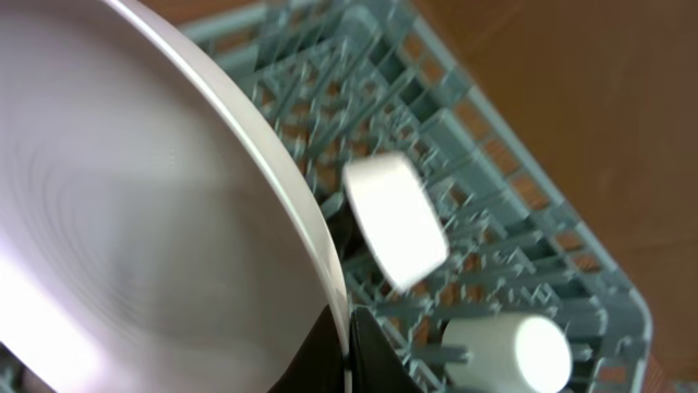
Going by depth from the camera, is the point at (669, 213) the nearer one relative to the point at (620, 360)?
no
Please verify whether the lens is less than 0.8 m from the point at (622, 294).
yes
How much is the distance from the point at (63, 320) to the point at (622, 294) in m?
approximately 0.49 m
What's the camera's distance to the point at (518, 81) in m?
approximately 0.52 m
